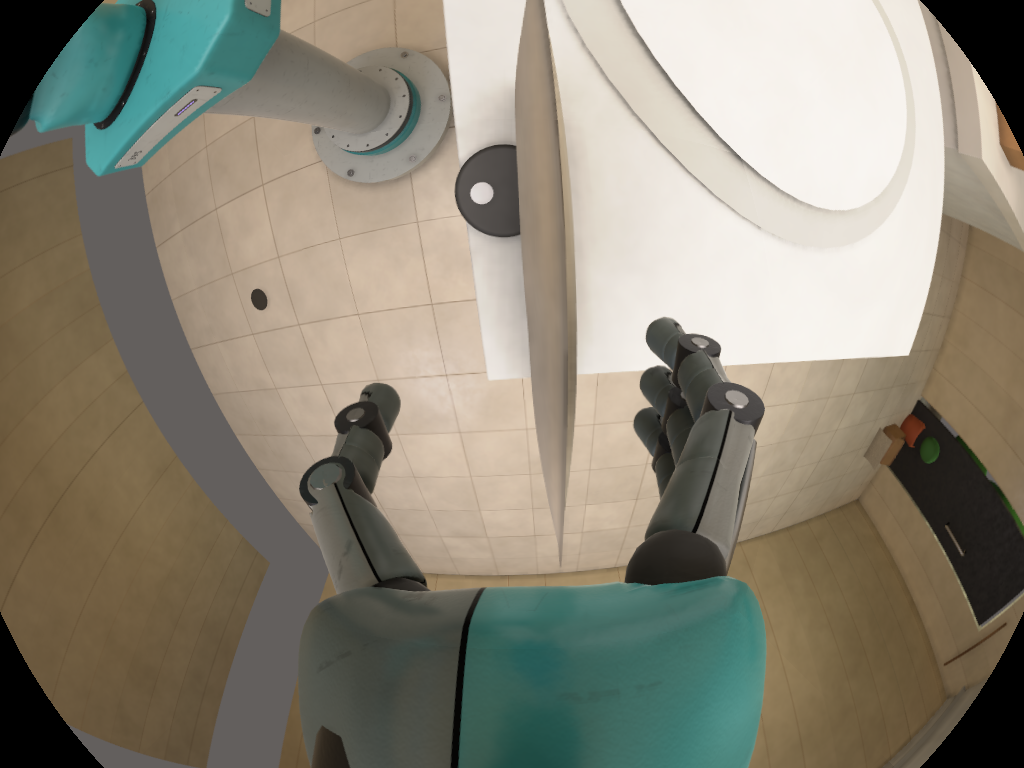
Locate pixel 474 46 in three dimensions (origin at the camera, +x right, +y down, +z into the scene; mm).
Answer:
(-26, -236, 150)

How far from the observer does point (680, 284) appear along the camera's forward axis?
0.814 ft

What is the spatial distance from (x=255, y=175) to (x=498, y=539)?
229.4 centimetres

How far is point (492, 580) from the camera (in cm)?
227.0

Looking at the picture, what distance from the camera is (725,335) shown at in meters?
0.27

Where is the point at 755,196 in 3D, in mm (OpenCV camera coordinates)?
(199, -154, 196)

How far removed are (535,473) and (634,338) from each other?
143.8cm

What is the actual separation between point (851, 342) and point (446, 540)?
7.306 ft

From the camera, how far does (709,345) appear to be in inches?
3.40

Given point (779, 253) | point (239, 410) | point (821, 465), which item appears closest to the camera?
point (779, 253)

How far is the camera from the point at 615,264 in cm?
24.3

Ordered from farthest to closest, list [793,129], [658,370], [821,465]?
[821,465]
[793,129]
[658,370]

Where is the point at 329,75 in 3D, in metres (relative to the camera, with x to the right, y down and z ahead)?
(-0.344, -0.581, 0.378)

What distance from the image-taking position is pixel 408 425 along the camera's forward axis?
147.3cm

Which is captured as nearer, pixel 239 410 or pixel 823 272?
pixel 823 272

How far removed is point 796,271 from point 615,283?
193 mm

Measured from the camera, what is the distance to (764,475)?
5.591ft

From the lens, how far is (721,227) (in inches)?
8.59

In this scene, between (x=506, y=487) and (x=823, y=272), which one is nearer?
(x=823, y=272)

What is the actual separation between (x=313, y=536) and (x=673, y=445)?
287.4cm

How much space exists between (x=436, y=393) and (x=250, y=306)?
0.94 meters

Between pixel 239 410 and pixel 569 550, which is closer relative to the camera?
pixel 239 410

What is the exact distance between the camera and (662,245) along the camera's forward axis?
231 millimetres
